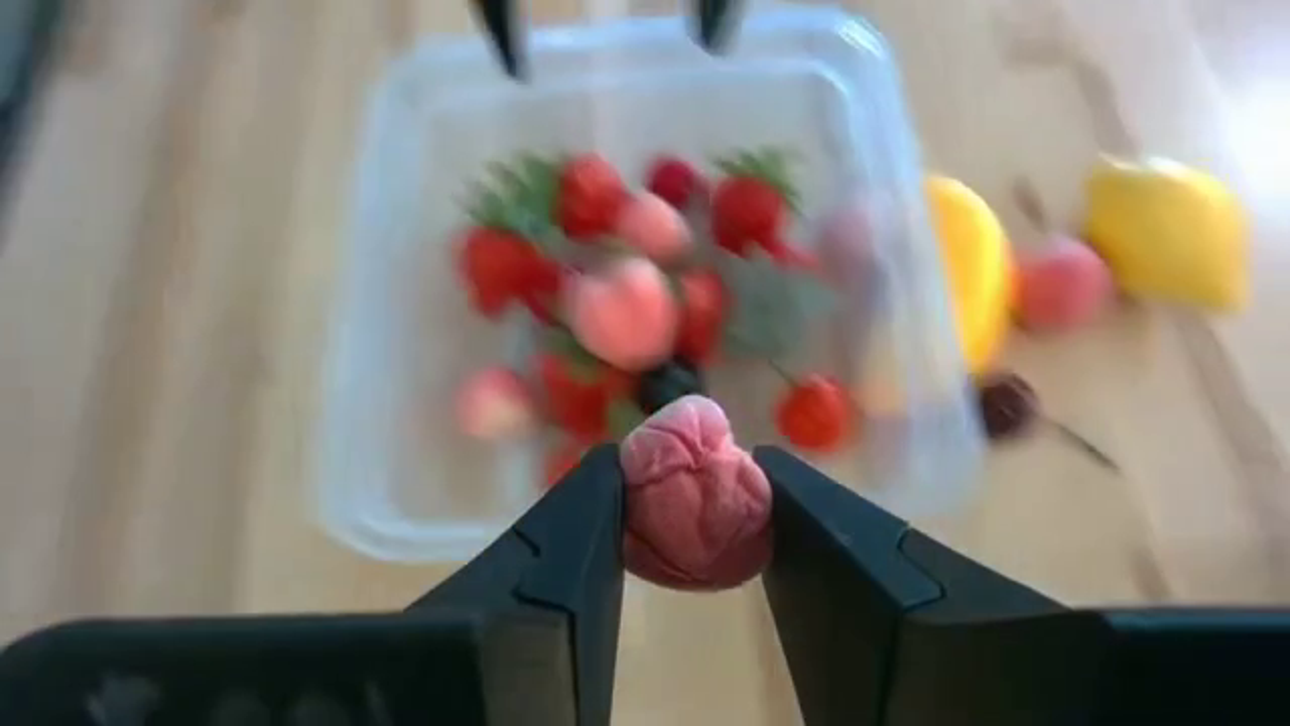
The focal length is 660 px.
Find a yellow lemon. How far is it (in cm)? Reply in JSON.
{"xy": [1166, 228], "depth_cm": 21.3}
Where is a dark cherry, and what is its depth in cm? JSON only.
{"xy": [1008, 404], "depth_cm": 21.3}
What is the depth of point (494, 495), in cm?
23.2
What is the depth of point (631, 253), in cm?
23.5
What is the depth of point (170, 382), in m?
0.258
